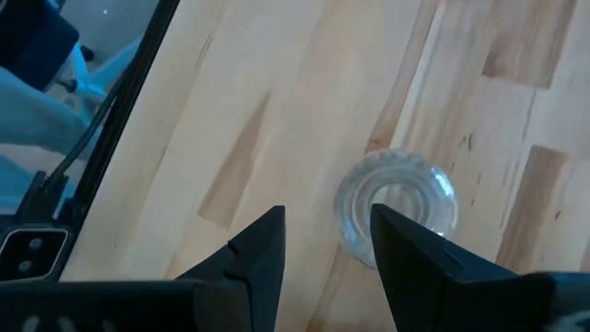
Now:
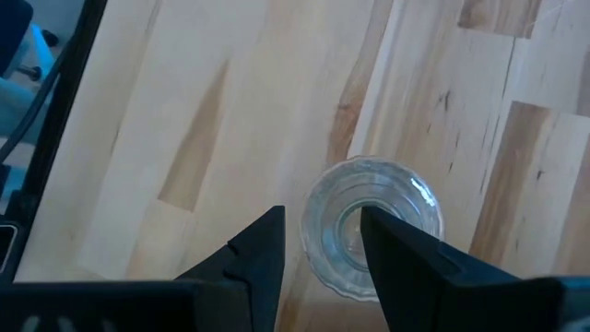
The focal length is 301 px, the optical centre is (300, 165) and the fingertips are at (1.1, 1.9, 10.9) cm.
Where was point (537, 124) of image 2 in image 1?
[556, 168]
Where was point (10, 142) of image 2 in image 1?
[68, 159]
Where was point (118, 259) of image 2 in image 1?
[156, 268]
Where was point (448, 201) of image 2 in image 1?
[469, 231]
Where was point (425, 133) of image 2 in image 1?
[449, 169]
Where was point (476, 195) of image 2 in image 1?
[496, 228]
